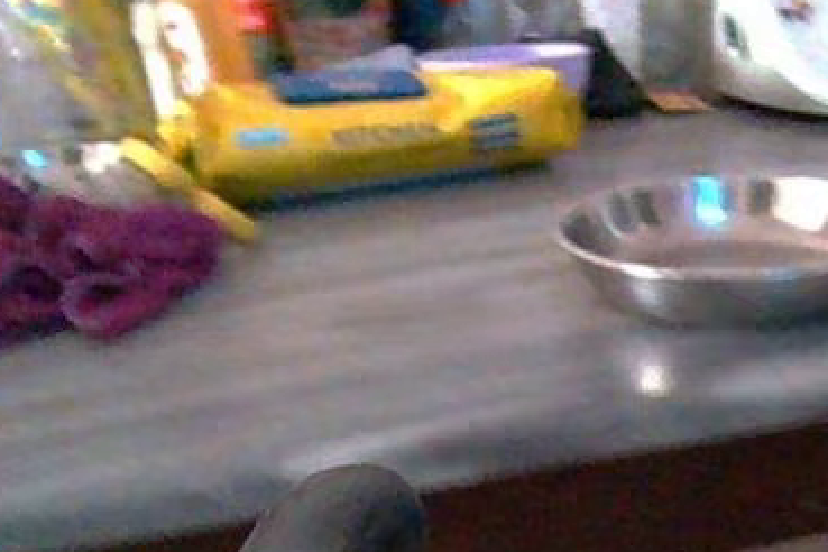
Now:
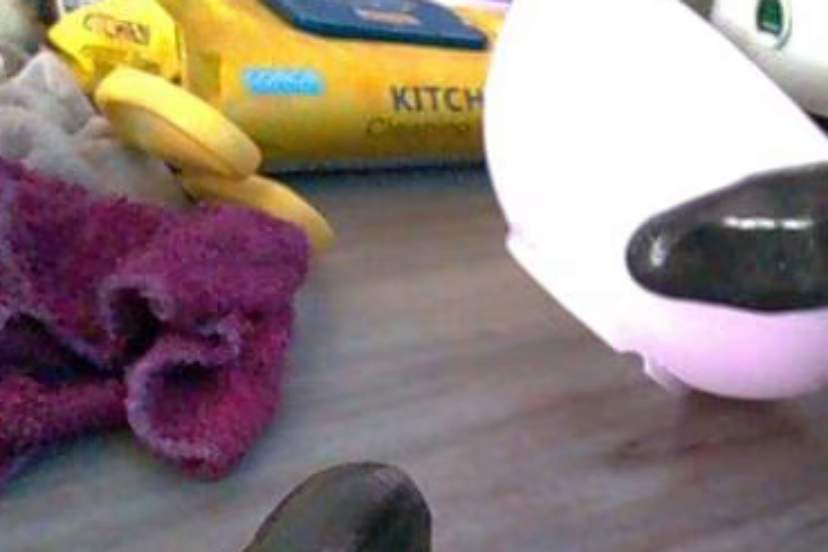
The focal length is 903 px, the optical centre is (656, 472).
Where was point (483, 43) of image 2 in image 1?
[421, 93]
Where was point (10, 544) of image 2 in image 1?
out of view
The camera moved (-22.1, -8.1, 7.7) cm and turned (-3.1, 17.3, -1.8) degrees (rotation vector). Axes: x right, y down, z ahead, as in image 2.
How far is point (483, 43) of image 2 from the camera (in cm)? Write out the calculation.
In image 1: (421, 93)
Lens distortion: small
Without the rotation = (421, 93) rotated by (3.1, -17.3, 1.8) degrees = (98, -38)
Disparity in x = 98 − 483 = -385 px
Pixels from centre = 98 − 656 = -558 px
Depth = (focal length × move right − pixels from centre × move ahead) ÷ disparity = (903 × (-22.1) − (-558) × 7.7) ÷ (-385) = (-19956.3 − (-4296.6)) ÷ (-385) = -15659.7 ÷ (-385) = 40.7 cm
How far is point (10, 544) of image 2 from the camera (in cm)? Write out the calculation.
In image 1: out of view, so can't triangulate
Depth ≈ 17.3 cm
